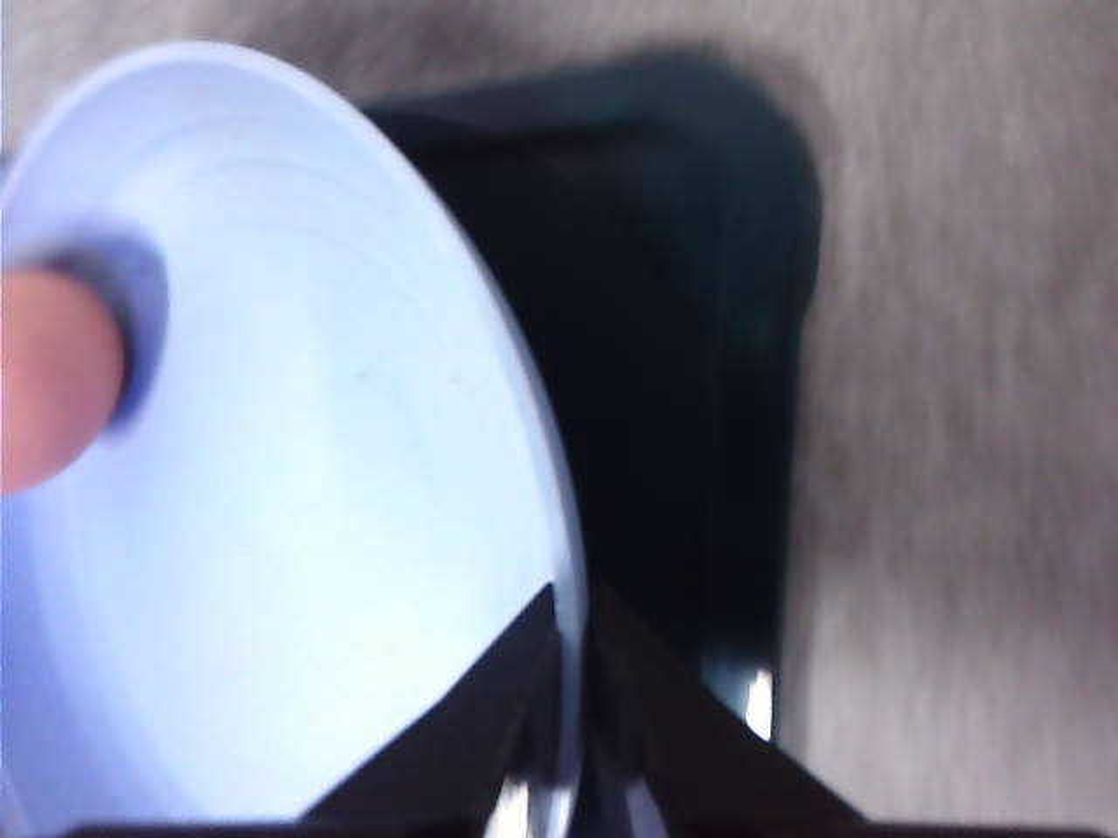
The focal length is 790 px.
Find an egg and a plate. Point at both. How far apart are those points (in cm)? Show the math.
Egg: pixel (55, 377), depth ≈ 16.6 cm
Plate: pixel (315, 489), depth ≈ 16.4 cm
Offset in the image plane ≈ 6.0 cm
Depth offset = 16.6 − 16.4 = 0.2 cm
Distance = √(offset in the image plane² + depth offset²) = √(6.0² + 0.2²) = 6.0 cm
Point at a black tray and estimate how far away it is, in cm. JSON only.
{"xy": [699, 348], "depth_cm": 12.3}
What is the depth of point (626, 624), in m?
0.106
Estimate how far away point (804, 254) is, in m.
0.115
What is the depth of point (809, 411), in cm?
11.9
